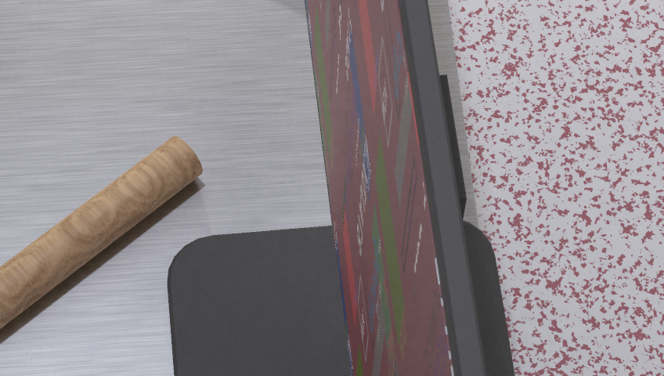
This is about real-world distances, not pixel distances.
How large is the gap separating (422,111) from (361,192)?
202mm

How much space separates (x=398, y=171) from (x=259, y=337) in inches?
14.72

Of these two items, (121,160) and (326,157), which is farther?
(121,160)

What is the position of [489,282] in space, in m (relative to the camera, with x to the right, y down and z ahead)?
(0.081, 0.048, 1.050)

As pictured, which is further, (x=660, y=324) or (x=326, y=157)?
(x=660, y=324)

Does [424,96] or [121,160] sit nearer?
[424,96]

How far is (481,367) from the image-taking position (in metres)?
0.568

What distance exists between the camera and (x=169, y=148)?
106.6 centimetres

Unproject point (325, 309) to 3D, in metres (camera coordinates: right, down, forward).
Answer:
(-0.003, 0.061, 1.040)

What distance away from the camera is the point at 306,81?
1.118 meters

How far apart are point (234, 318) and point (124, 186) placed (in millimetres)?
90

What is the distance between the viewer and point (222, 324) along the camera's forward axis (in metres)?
1.034

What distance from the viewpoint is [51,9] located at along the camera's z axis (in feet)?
3.729

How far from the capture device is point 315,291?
1045mm

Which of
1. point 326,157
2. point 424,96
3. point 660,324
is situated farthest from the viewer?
point 660,324

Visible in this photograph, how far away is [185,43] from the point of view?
1128 millimetres

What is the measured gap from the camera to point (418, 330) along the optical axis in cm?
64.9

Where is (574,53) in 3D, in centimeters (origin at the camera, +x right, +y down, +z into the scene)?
(13.4, -7.4, 113.3)

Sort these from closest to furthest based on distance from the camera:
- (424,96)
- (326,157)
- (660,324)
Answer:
(424,96)
(326,157)
(660,324)

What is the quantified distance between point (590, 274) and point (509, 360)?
72 millimetres

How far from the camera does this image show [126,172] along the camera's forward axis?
1.063m

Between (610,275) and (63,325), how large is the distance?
0.284m

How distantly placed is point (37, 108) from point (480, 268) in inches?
10.03
